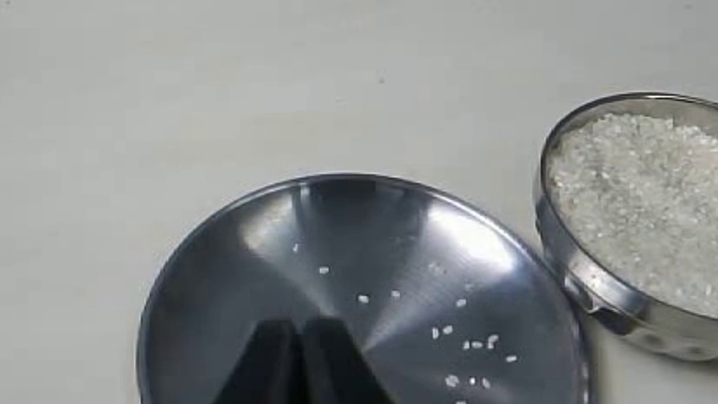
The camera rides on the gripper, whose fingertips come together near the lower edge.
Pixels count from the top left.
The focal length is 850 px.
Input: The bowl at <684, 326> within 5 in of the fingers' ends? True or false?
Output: false
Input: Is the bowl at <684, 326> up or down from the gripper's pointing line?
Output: down
